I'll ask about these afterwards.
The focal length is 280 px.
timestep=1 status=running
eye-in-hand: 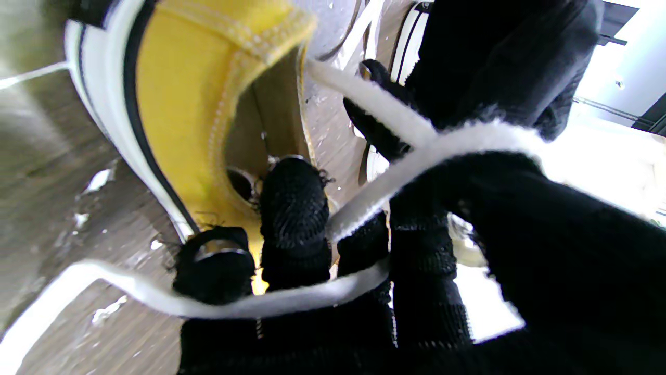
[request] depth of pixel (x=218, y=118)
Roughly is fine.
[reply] It's about 78 mm away.
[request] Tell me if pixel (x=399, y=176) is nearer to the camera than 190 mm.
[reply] yes
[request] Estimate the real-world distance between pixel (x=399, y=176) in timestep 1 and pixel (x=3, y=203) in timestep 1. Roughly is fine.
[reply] I get 126 mm.
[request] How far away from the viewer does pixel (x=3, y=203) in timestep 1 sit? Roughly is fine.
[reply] It's about 88 mm away.
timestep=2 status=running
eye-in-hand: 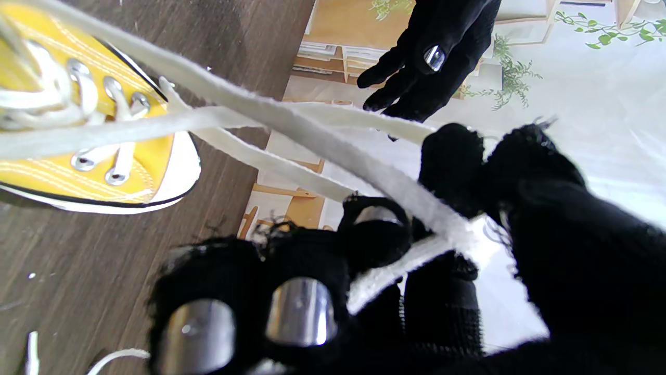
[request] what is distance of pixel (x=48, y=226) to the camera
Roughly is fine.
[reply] Its depth is about 160 mm.
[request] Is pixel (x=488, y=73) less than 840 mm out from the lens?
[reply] yes
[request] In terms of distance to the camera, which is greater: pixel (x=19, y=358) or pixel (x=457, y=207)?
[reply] It would be pixel (x=19, y=358).
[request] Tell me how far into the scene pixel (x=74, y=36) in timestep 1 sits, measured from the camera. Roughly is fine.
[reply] It's about 82 mm away.
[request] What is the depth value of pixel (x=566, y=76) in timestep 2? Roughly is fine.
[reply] Somewhere near 561 mm.
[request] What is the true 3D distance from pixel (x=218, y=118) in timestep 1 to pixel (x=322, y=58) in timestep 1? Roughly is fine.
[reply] 149 mm
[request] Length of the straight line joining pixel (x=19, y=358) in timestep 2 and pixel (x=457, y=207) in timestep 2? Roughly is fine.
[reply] Best guess: 240 mm.
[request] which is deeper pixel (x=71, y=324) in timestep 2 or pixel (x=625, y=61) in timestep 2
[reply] Pixel (x=625, y=61) in timestep 2 is farther.
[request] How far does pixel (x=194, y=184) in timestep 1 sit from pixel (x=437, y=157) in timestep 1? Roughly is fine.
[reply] Straight line: 78 mm.
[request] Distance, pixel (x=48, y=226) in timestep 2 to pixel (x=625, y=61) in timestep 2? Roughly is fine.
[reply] Close to 888 mm.
